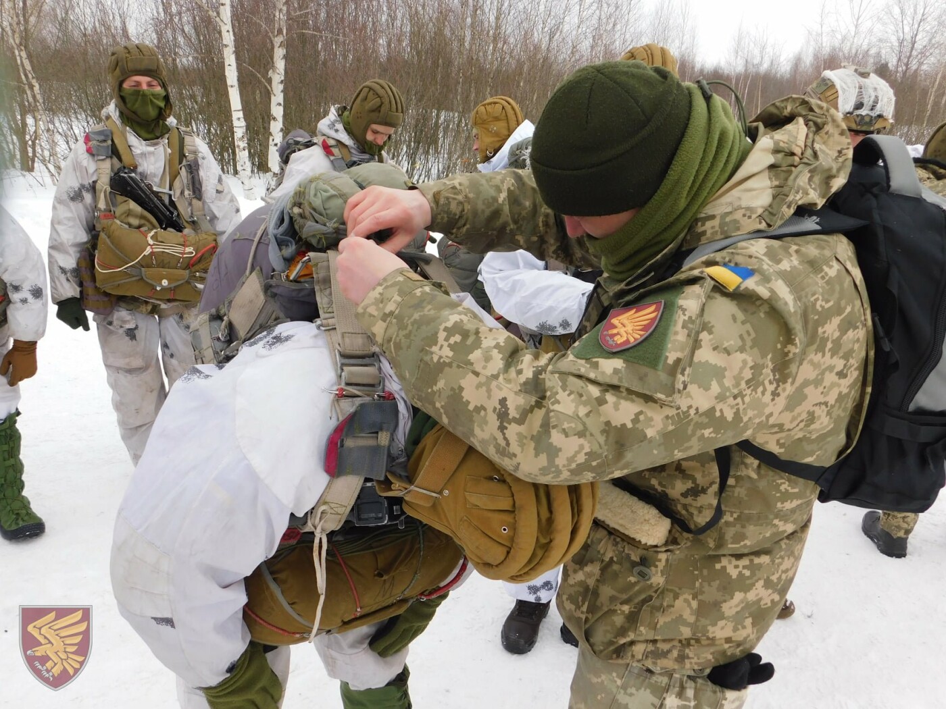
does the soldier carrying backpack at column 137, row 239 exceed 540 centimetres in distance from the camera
nope
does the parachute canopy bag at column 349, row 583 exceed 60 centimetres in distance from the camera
yep
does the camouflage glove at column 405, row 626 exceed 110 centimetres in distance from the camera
yep
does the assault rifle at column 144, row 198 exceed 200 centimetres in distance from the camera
yep
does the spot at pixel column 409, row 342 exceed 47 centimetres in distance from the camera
yep
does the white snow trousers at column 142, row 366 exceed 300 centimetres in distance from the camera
nope
